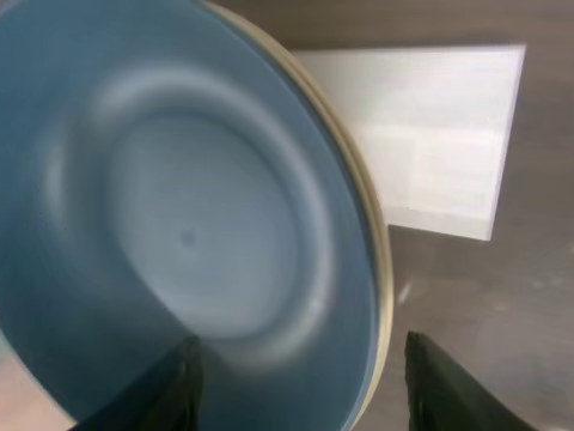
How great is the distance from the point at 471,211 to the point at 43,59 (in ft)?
0.630

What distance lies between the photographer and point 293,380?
0.173m

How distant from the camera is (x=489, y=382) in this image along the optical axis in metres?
0.167

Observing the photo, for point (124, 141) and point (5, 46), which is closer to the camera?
point (5, 46)

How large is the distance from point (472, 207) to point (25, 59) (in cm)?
19.8

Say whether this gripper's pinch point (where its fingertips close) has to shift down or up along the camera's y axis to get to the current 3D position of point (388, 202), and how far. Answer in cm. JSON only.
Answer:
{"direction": "up", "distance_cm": 4.0}

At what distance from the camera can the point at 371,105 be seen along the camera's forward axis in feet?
0.541

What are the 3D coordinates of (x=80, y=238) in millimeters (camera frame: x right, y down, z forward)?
(-114, 13, 217)

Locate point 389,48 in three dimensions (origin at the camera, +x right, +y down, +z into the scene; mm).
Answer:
(42, -68, 156)

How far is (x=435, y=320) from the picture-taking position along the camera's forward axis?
17.2cm

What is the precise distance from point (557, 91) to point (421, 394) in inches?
4.77

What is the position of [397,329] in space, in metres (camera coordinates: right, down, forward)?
(0.052, 0.054, 0.182)

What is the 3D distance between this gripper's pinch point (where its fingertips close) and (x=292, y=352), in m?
0.087

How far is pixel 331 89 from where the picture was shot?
0.171 m

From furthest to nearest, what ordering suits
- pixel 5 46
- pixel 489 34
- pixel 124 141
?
pixel 124 141, pixel 5 46, pixel 489 34

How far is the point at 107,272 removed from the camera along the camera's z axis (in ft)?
0.720

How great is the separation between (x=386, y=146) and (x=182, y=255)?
0.378ft

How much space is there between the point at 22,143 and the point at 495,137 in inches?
8.51

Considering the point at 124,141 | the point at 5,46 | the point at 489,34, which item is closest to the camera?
the point at 489,34

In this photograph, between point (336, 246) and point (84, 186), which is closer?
point (336, 246)

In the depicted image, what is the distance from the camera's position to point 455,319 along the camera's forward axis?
0.551 ft

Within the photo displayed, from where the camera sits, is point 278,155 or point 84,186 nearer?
point 278,155

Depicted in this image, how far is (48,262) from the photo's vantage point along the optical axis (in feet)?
0.704

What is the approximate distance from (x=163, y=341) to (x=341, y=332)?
109 mm

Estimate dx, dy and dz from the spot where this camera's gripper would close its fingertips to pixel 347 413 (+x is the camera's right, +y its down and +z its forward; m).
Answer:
(0.021, 0.038, 0.047)

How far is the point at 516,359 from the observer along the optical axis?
0.160m

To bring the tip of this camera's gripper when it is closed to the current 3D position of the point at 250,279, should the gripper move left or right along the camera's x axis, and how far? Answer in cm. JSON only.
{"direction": "left", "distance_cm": 1.9}
